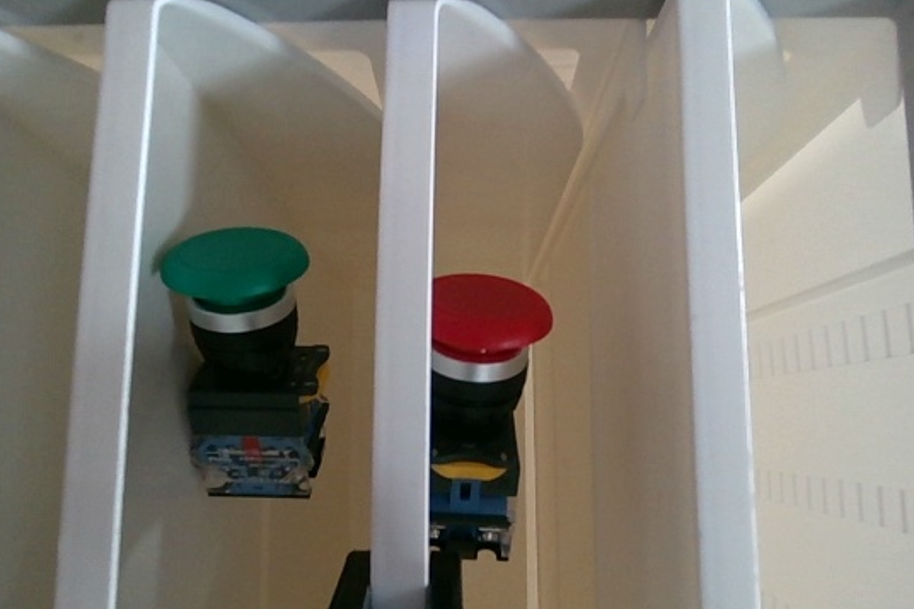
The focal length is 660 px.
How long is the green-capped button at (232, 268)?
Lengthwise, the green-capped button at (232, 268) comes in at around 3.7 cm.

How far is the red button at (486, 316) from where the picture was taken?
The range from the camera to the red button at (486, 316) is 16.8 cm.

